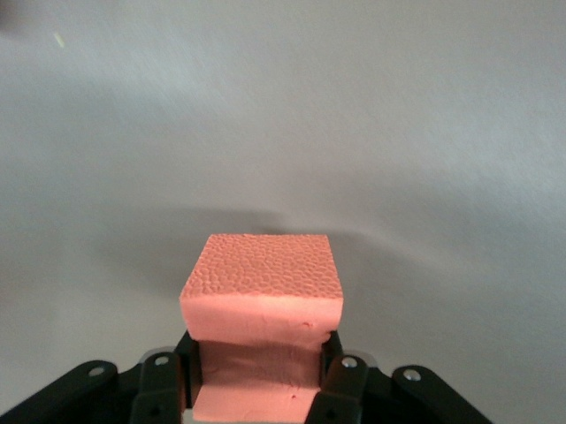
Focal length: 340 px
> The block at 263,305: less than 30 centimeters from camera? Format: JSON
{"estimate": true}
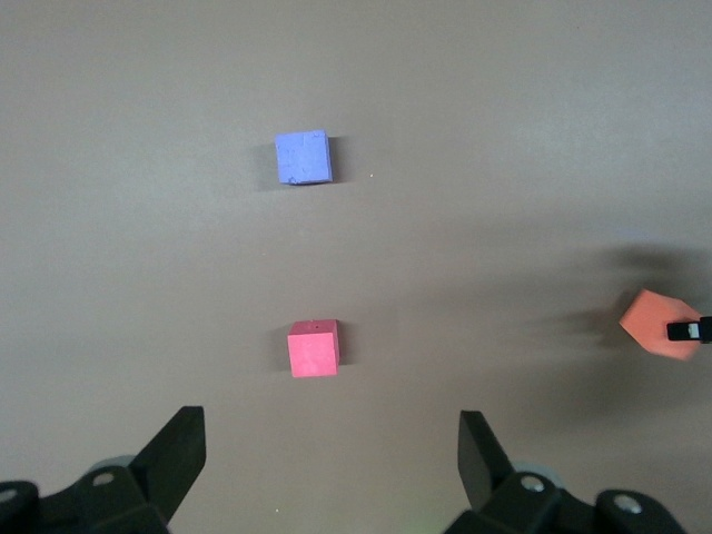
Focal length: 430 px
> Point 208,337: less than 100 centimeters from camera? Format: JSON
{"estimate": true}
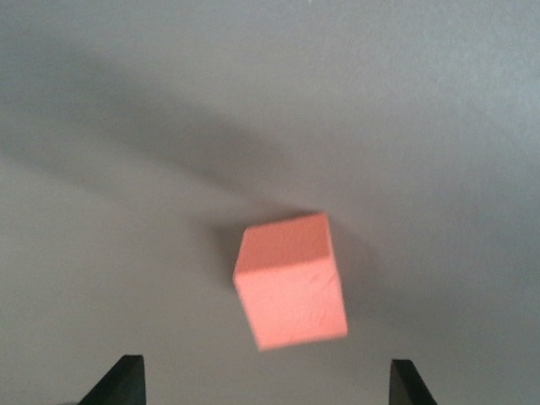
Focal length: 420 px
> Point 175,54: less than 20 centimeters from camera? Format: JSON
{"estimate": false}
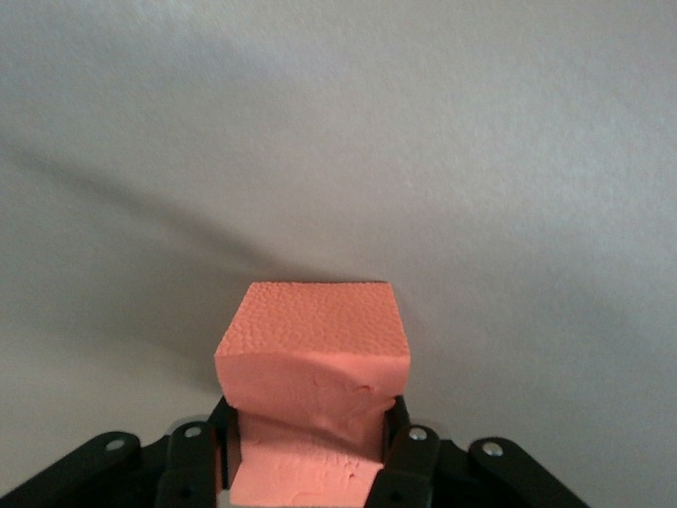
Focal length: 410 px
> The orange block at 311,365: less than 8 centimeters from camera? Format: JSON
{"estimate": false}
